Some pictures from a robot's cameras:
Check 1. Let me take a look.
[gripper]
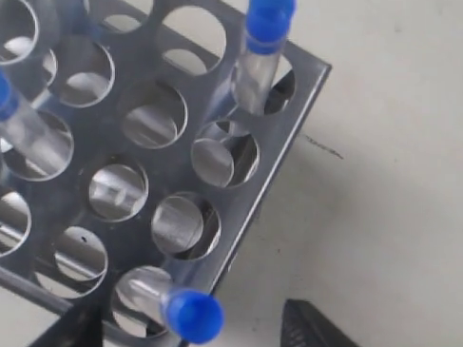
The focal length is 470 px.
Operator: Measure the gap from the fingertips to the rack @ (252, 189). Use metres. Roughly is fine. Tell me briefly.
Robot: 0.05 m.
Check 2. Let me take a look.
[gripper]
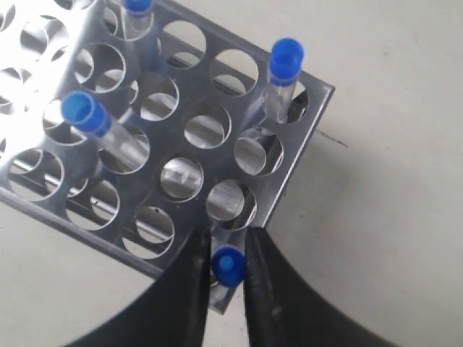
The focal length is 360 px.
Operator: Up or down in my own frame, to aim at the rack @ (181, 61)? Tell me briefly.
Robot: Up, in the camera frame.
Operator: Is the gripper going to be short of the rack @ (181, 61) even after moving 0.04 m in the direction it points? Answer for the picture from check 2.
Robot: Yep
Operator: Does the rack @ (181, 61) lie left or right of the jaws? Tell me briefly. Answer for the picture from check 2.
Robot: left
